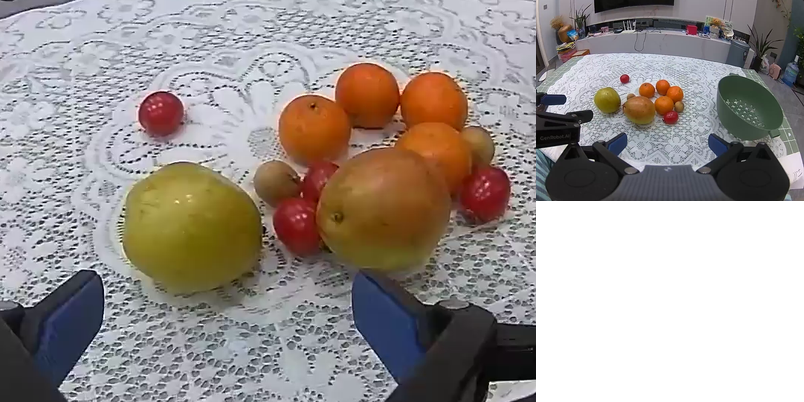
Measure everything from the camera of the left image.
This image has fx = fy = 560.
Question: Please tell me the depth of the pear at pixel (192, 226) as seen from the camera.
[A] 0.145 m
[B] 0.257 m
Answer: B

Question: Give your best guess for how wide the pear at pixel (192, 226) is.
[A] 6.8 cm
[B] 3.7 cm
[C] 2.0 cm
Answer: A

